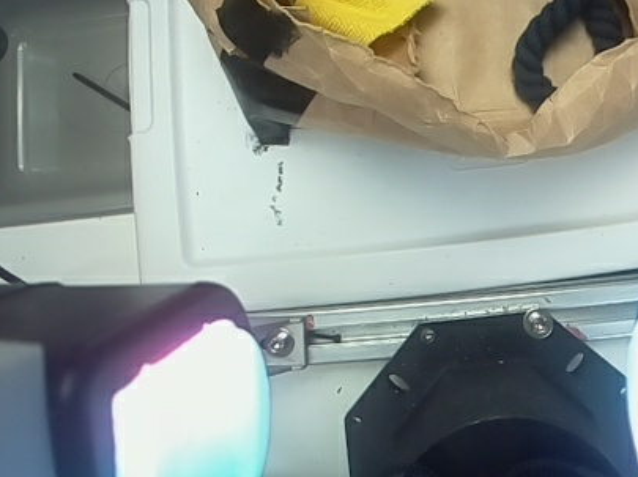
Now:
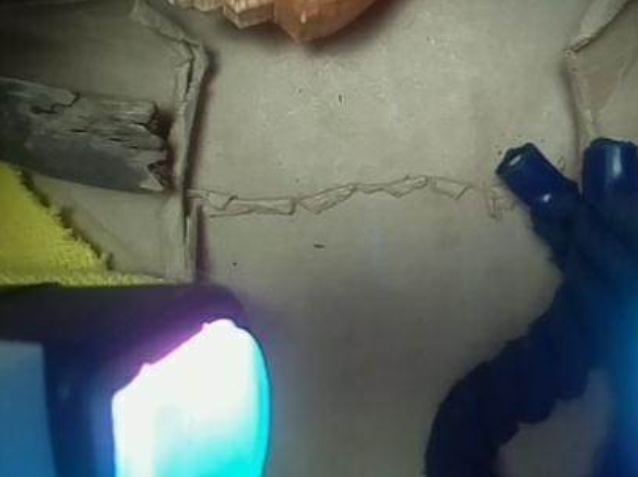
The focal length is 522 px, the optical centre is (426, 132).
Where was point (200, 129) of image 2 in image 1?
out of view
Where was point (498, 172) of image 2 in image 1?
out of view
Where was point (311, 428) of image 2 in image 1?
[460, 58]
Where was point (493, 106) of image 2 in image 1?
out of view
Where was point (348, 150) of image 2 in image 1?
out of view
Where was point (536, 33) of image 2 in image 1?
out of view
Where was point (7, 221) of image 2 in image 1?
out of view
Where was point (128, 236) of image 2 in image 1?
out of view
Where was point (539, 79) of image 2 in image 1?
out of view
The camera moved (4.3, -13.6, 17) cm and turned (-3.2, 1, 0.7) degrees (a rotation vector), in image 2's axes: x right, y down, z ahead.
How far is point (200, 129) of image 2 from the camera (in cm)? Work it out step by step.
In image 1: out of view, so can't triangulate
Estimated depth ≈ 13.3 cm
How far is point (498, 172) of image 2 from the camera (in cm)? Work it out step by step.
In image 1: out of view, so can't triangulate
Estimated depth ≈ 12.7 cm
